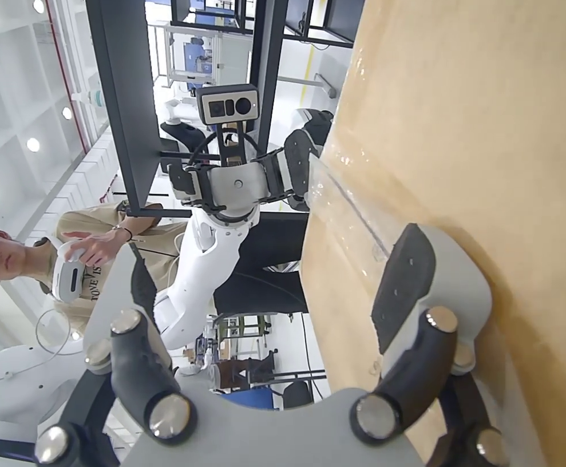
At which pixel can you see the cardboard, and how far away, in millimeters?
(501, 114), 69 millimeters

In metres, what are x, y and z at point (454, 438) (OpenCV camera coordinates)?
(0.041, 0.049, 0.066)

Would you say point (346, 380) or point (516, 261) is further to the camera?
point (346, 380)

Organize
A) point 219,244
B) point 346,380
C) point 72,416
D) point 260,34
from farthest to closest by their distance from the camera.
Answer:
1. point 260,34
2. point 219,244
3. point 346,380
4. point 72,416

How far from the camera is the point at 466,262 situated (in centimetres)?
7.6

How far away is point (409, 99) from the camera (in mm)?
104

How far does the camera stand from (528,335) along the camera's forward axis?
2.99 inches

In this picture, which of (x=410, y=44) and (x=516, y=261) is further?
(x=410, y=44)

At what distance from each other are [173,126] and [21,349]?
1165mm

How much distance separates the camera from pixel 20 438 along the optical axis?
1.274 feet

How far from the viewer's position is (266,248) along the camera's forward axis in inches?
35.19

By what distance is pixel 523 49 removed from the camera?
6.2cm

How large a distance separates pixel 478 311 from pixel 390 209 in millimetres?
59

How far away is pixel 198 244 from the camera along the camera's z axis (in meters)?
0.43

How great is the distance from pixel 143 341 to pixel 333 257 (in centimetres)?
13.8

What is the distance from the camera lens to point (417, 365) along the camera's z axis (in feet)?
0.21

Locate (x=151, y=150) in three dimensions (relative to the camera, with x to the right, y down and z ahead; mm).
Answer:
(-374, -226, 764)

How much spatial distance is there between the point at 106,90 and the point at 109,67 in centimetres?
4.5
